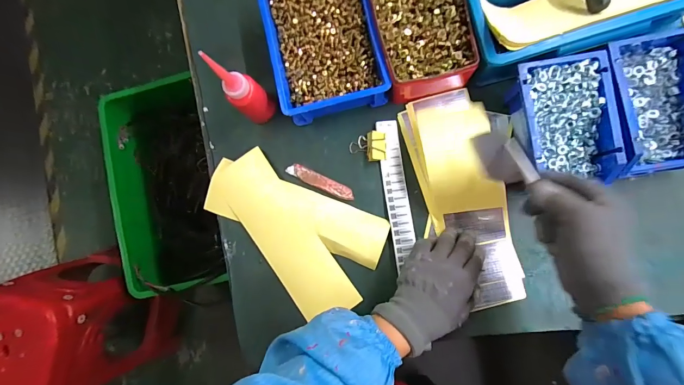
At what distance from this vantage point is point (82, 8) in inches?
56.43

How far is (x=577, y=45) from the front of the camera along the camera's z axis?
38.9 centimetres

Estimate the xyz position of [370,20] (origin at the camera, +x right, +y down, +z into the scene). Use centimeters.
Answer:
(3.7, -22.3, 42.5)

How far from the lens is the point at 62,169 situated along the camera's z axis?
53.80 inches

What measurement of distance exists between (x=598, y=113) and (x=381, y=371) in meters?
0.38

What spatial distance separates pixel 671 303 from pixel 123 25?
1984 mm

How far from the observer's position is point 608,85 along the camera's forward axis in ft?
1.24

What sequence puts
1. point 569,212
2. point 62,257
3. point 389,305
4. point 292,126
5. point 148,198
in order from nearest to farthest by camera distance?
point 569,212
point 389,305
point 292,126
point 148,198
point 62,257

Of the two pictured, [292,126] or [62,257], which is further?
[62,257]

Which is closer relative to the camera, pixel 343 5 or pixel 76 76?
pixel 343 5

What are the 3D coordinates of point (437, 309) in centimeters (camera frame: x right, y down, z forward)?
(10.8, 13.2, 36.9)

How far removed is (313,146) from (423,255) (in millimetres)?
220

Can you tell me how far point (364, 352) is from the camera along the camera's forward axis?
0.32 meters

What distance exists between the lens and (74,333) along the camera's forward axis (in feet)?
2.81

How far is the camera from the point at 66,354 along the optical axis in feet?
2.76

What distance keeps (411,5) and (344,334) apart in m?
0.41

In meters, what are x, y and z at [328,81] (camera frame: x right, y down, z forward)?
(-0.018, -0.153, 0.452)

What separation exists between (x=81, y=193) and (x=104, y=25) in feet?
2.44

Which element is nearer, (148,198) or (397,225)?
(397,225)

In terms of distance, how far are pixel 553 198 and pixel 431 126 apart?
6.59 inches

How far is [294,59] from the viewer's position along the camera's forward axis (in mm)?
453

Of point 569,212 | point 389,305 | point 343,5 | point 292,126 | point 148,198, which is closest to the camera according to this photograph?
point 569,212

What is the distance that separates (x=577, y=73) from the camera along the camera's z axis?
1.276 ft
